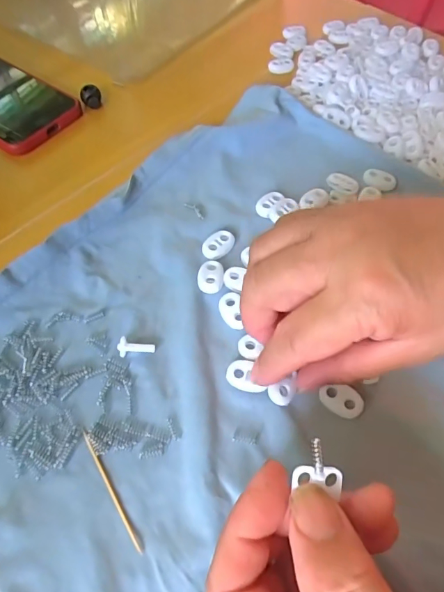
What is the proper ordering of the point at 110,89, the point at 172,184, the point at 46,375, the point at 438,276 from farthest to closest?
the point at 110,89
the point at 172,184
the point at 46,375
the point at 438,276

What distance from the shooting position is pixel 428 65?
0.370m

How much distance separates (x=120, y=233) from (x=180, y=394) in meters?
0.114

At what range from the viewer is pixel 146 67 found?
0.737 meters

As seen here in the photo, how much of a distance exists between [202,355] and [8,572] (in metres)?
0.125

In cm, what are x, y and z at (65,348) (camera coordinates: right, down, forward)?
(-8.4, 2.8, 23.1)

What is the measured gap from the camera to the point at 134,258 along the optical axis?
0.264 meters

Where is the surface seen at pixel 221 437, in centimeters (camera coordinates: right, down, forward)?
(0.0, 6.9, 21.0)

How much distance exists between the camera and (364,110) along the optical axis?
0.332 m

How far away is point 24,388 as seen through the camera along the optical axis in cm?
21.8

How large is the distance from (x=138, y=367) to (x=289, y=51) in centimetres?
31.3

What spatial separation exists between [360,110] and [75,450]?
1.001 feet

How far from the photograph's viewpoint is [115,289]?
0.252 meters

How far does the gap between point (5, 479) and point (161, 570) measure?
8.1 cm

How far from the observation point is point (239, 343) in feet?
0.757

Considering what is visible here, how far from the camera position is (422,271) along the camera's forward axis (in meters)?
0.161

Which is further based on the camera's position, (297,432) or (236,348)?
(236,348)

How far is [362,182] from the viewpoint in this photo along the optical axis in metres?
0.297

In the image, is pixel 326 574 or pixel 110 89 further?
pixel 110 89

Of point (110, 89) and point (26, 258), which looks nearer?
point (26, 258)

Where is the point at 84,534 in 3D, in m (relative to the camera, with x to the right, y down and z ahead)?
(-0.060, 0.103, 0.186)

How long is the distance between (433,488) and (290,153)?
9.09 inches

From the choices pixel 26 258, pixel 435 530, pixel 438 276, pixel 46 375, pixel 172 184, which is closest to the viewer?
pixel 438 276
